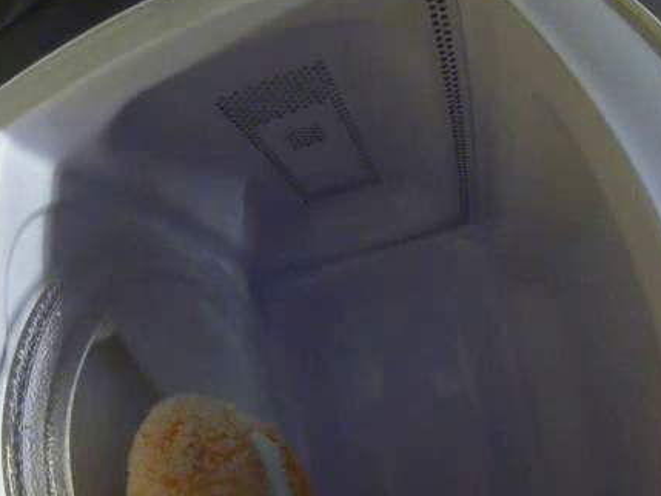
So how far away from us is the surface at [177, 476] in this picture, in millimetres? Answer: 115mm
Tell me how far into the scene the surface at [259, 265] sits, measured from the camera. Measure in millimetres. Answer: 328mm
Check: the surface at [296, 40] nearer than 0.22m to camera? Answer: Yes
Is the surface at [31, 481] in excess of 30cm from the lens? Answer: No
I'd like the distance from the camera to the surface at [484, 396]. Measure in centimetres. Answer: 32.4cm
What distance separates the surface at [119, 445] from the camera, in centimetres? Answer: 15.4cm
